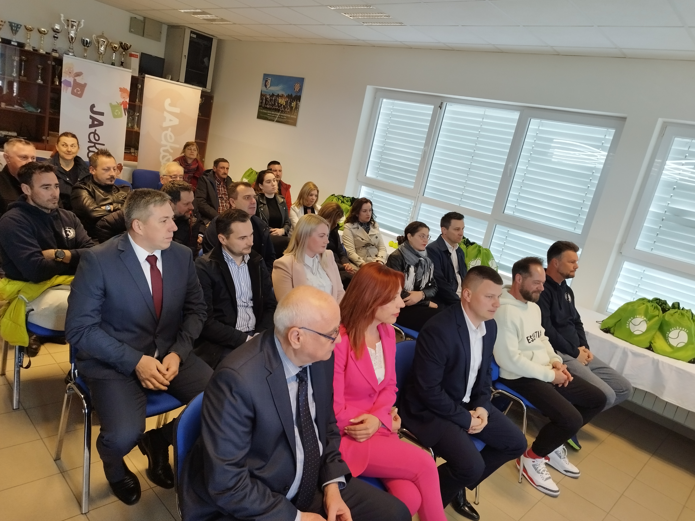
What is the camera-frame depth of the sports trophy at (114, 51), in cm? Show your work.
Opposite edges: (113, 41), (114, 65)
Real span across the view ≈ 36.5 cm
Apparent span = √((114 − 113)² + (65 − 41)²) = 24 px
Focal length ≈ 500 px
Distance from the camera = focal length × real span / apparent span = 500 × 36.5 / 24 = 760.4 cm
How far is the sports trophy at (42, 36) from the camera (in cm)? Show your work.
Opposite edges: (43, 28), (39, 52)
Real span across the view ≈ 34.0 cm
Apparent span = √((43 − 39)² + (52 − 28)²) = 24 px
Distance from the camera = focal length × real span / apparent span = 500 × 34.0 / 24 = 708.3 cm
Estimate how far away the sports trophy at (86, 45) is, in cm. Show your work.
Opposite edges: (85, 37), (85, 58)
Real span across the view ≈ 30.6 cm
Apparent span = 58 − 37 = 21 px
Distance from the camera = focal length × real span / apparent span = 500 × 30.6 / 21 = 728.6 cm
